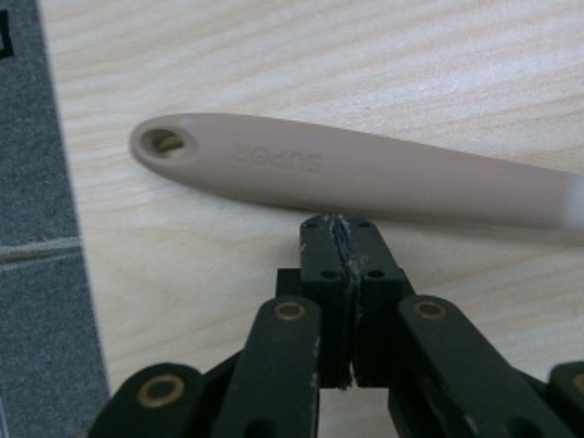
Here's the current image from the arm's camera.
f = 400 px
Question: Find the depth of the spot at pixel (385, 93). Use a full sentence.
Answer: Relative to the camera, the spot at pixel (385, 93) sits at a depth of 12.2 cm.

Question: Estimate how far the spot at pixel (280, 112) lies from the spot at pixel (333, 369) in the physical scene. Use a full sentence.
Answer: Measured in 3D, the distance from the spot at pixel (333, 369) to the spot at pixel (280, 112) is 8.0 cm.

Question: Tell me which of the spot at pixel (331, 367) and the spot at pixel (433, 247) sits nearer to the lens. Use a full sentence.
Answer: In the comparison between the spot at pixel (331, 367) and the spot at pixel (433, 247), the closer to the camera is the spot at pixel (331, 367).

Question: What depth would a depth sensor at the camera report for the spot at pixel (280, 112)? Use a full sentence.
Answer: The depth of the spot at pixel (280, 112) is 12.6 cm.

